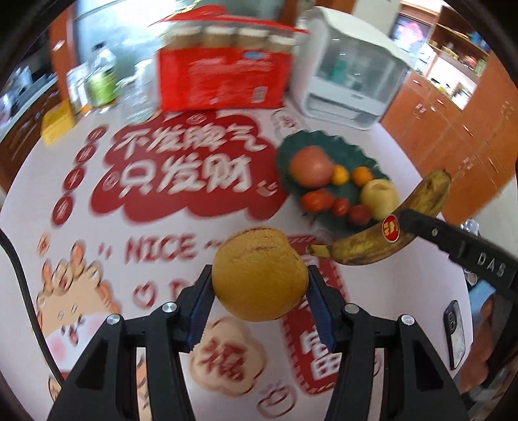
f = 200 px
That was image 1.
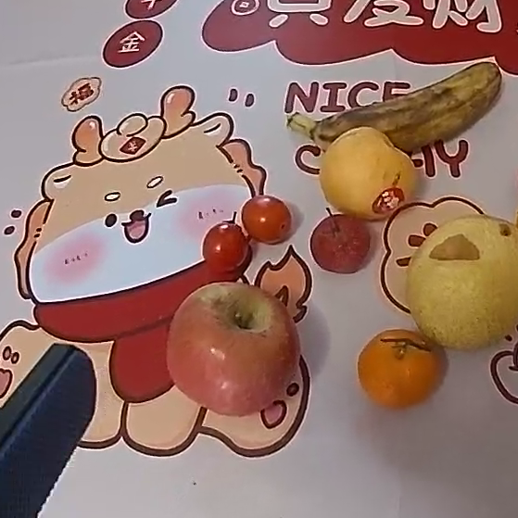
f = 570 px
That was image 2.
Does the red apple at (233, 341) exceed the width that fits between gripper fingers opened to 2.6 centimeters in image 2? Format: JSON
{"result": true}

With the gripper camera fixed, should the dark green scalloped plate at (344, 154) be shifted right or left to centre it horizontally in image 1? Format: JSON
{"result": "left"}

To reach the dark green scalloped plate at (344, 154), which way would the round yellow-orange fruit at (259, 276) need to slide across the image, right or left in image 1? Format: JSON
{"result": "right"}

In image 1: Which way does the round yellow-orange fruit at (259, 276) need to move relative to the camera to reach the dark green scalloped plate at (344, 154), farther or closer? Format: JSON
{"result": "farther"}

